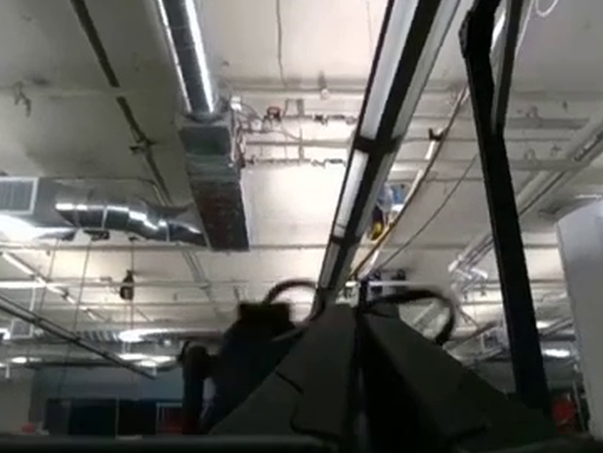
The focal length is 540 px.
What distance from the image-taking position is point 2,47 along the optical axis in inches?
84.31

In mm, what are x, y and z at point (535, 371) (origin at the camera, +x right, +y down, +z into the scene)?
(328, 204, 748)

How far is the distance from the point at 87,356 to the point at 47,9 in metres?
3.718

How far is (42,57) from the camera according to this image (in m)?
2.198

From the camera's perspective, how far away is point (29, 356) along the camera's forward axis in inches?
192.69

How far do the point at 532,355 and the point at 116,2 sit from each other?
6.106ft

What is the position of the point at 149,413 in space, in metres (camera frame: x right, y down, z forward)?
(-1.357, 1.672, 4.808)

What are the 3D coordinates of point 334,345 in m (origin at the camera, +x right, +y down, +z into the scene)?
(0.005, 0.018, 0.082)

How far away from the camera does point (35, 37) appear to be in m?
2.100

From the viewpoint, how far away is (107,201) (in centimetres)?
303.4

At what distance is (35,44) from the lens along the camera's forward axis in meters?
2.135

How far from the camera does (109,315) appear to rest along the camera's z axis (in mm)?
4885

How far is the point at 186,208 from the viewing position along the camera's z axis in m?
3.239

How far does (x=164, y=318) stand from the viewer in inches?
196.31
